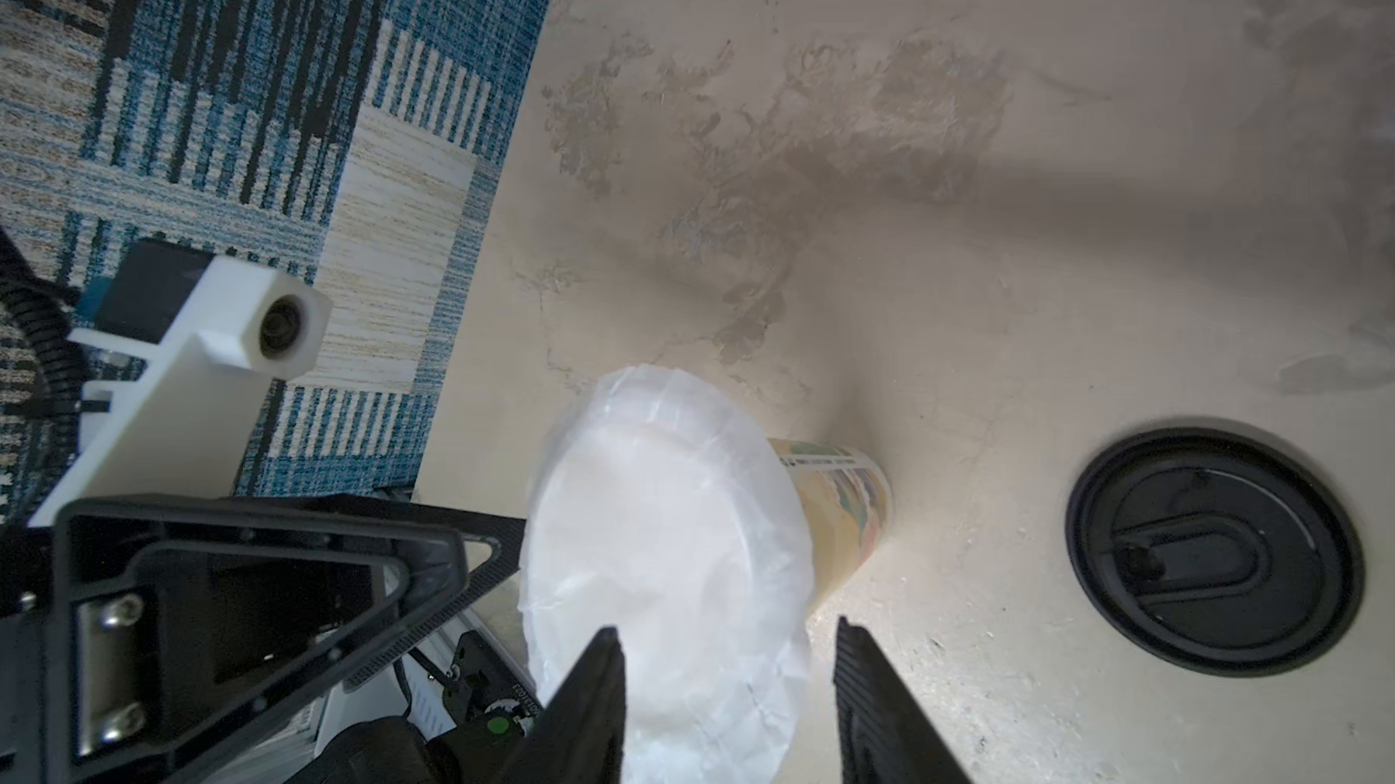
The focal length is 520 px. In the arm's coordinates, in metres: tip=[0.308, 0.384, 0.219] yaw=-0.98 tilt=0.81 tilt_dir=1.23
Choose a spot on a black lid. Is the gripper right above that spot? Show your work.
Black lid: at (1213, 547)
Where the gripper would land: (949, 533)
Error right in the picture ~ 0.099 m
Error up in the picture ~ 0.004 m
Picture right, in the arm's axes = (cos(yaw), sin(yaw)) = (cos(-0.98), sin(-0.98)) = (0.557, -0.830)
Picture up, in the arm's axes = (-sin(yaw), cos(yaw)) = (0.830, 0.557)
Move = error right * picture right + error up * picture up = 0.099 * (0.557, -0.830) + 0.004 * (0.830, 0.557) = (0.058, -0.080) m
New position = tip + move = (0.308, 0.384) + (0.058, -0.080) = (0.366, 0.304) m
Length of the move = sqrt(0.058**2 + (-0.080)**2) = 0.099 m
Lined up (within 0.02 m)? 0.099 >= 0.02, so no
